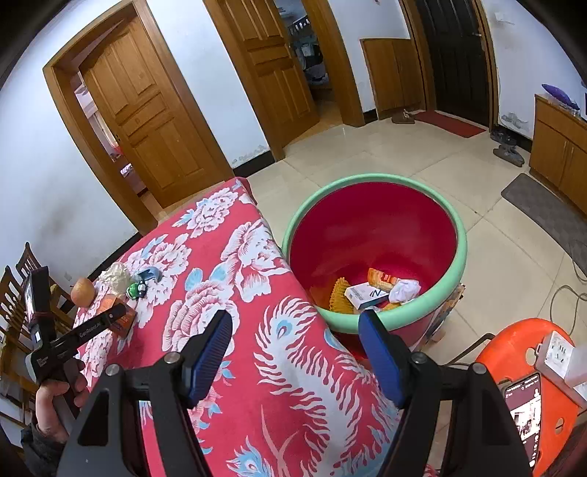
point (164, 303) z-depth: 1 foot
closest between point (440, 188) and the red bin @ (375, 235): the red bin @ (375, 235)
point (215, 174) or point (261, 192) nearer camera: point (261, 192)
